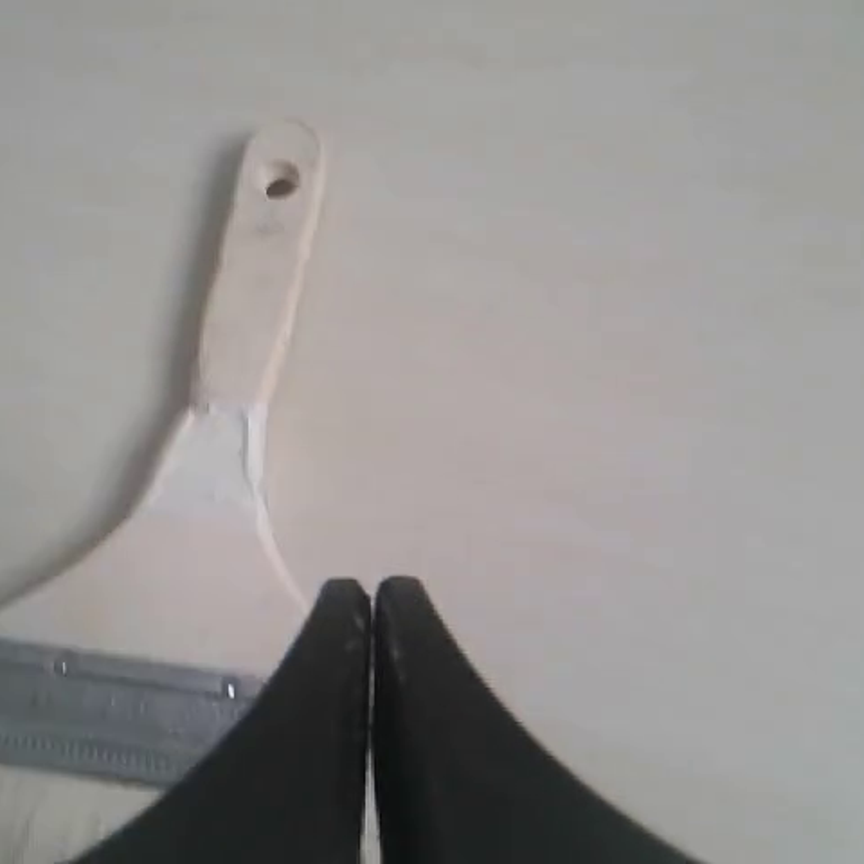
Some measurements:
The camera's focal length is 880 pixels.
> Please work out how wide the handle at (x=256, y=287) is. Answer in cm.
About 2.5 cm, judging by the image.
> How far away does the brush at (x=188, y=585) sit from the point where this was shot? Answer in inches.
The brush at (x=188, y=585) sits about 9.1 in away.
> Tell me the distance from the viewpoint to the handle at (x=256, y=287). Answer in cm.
It's roughly 26.1 cm from the lens.
